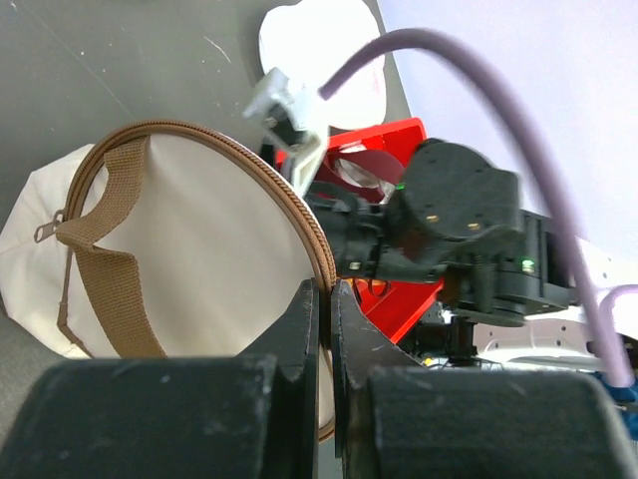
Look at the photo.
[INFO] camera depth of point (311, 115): 8.7 inches
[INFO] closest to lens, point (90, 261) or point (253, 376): Point (253, 376)
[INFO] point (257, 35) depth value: 20.3 inches
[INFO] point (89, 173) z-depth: 6.7 inches
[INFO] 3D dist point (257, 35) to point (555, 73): 21.0 inches
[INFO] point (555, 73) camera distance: 27.2 inches
